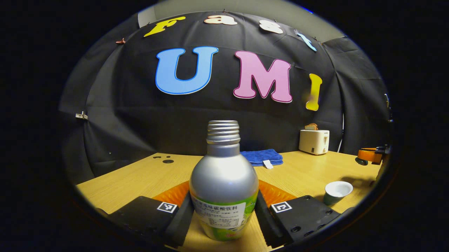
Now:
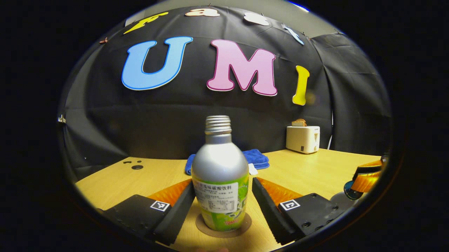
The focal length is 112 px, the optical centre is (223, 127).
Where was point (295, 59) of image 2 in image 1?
[309, 67]
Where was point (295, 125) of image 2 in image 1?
[307, 129]
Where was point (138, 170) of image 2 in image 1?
[169, 164]
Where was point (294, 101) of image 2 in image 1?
[307, 107]
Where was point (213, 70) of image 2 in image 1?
[238, 79]
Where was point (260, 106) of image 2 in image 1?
[277, 111]
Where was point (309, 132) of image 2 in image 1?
[320, 135]
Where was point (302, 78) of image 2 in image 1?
[315, 85]
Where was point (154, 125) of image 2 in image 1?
[187, 125]
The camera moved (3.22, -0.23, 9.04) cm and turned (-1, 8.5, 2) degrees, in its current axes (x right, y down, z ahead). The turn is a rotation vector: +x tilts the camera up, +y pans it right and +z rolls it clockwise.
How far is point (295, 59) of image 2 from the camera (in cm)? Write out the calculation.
Match in image 1: (309, 67)
Lens distortion: too large to triangulate
Depth by eye ≈ 49.0 cm
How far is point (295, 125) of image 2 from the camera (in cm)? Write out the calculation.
Match in image 1: (307, 129)
Lens distortion: too large to triangulate
Depth by eye ≈ 58.4 cm
